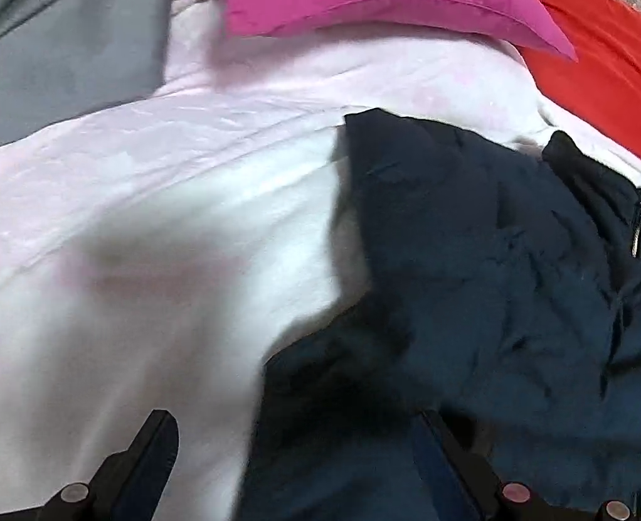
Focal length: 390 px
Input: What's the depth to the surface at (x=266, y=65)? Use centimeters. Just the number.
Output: 35.4
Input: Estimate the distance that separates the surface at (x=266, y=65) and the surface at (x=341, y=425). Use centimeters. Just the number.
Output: 34.4
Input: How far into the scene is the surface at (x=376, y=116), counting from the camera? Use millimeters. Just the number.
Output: 263
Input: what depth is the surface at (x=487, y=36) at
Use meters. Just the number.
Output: 0.382
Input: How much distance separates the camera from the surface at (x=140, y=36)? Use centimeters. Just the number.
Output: 29.3
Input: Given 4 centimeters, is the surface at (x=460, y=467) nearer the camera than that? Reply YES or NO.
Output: NO
